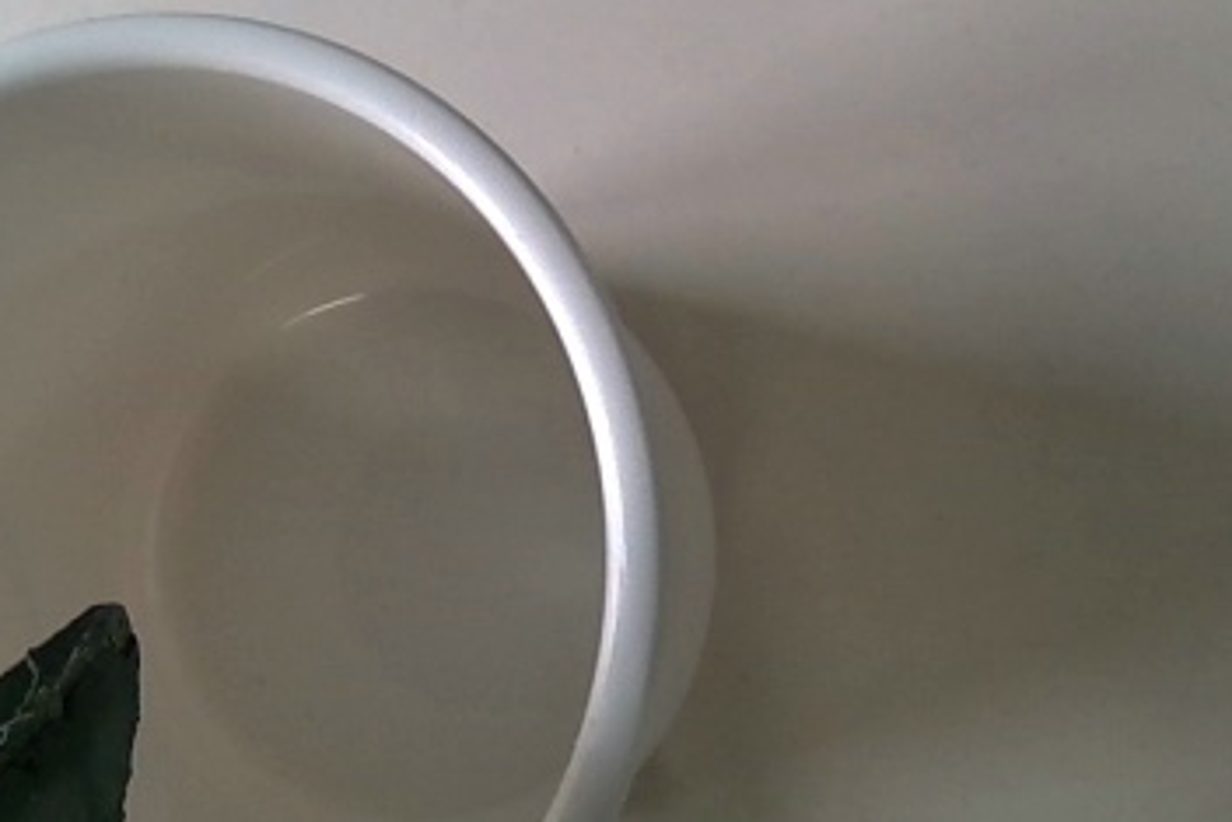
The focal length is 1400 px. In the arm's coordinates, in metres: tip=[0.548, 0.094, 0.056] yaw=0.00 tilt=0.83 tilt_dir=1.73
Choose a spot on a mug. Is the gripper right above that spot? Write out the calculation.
Mug: at (449, 585)
Spot straight below the gripper: (769, 703)
Error right in the picture ~ -0.044 m
Error up in the picture ~ 0.016 m
Picture right, in the arm's axes = (cos(yaw), sin(yaw)) = (cos(0.00), sin(0.00)) = (1.000, 0.000)
Picture up, in the arm's axes = (-sin(yaw), cos(yaw)) = (0.000, 1.000)
Move = error right * picture right + error up * picture up = -0.044 * (1.000, 0.000) + 0.016 * (0.000, 1.000) = (-0.044, 0.016) m
New position = tip + move = (0.548, 0.094) + (-0.044, 0.016) = (0.504, 0.110) m
Distance to move = sqrt((-0.044)**2 + 0.016**2) = 0.047 m
Lined up (within 0.02 m)? 0.047 >= 0.02, so no
